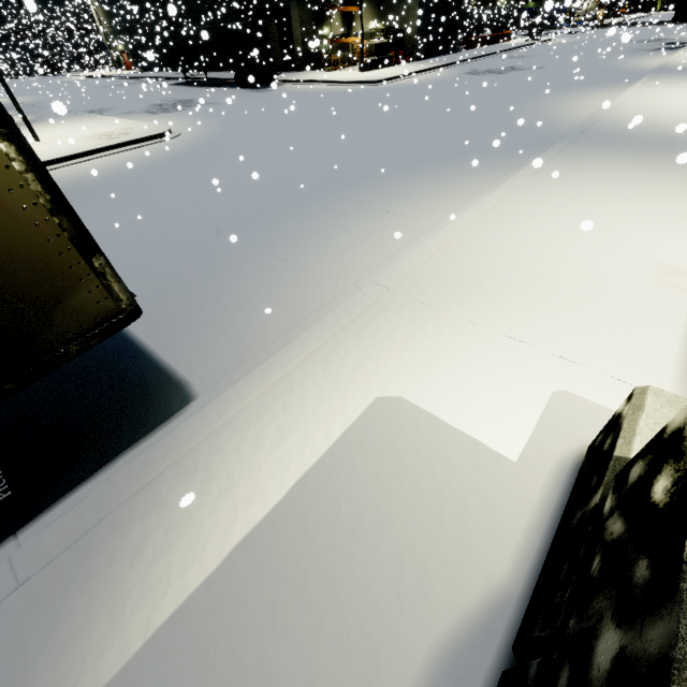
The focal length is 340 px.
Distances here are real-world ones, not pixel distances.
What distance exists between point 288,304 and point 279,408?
2.35m

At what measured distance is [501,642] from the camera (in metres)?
2.27

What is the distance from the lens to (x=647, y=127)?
11.1 m

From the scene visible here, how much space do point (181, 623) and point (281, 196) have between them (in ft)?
30.2

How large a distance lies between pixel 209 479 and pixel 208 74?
158 feet

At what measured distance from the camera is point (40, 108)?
25.1 metres

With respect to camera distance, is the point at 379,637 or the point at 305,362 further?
the point at 305,362

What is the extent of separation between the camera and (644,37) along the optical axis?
39.8 m

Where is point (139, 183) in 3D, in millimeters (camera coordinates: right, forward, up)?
(-6651, 11172, 5219)

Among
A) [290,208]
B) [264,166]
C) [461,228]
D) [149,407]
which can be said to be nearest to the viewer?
[149,407]

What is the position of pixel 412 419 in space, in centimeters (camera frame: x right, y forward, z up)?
(72, 358, -79)

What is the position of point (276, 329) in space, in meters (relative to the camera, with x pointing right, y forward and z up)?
(-1.02, 5.24, 0.22)

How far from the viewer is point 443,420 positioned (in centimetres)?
355

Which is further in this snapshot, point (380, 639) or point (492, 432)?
point (492, 432)

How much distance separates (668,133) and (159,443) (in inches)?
613

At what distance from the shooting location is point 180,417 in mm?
4031

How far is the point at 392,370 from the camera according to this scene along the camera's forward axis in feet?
13.4

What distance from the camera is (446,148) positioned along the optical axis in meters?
11.8

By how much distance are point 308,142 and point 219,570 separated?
580 inches

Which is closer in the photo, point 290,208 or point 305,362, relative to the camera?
point 305,362

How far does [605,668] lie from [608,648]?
0.21 feet

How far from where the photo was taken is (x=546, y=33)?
54344 millimetres

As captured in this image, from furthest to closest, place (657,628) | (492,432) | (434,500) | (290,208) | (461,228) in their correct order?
1. (290,208)
2. (461,228)
3. (492,432)
4. (434,500)
5. (657,628)
